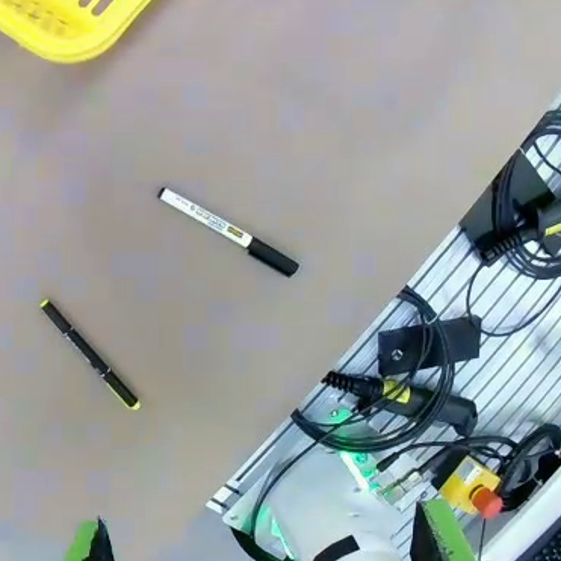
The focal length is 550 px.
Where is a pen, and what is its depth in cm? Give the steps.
Pixel: (89, 354)
Endpoints: (42, 302), (137, 407)
Apparent span = sqrt((137 - 42)^2 + (407 - 302)^2) = 142 px
Actual span: about 13.3 cm
Depth = focal length * actual span / apparent span = 550 * 13.3 / 142 = 51.5 cm
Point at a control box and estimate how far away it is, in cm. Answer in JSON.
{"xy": [458, 471], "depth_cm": 75.5}
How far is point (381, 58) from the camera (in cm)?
41.8
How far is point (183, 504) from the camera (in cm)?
57.6
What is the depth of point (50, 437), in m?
0.520
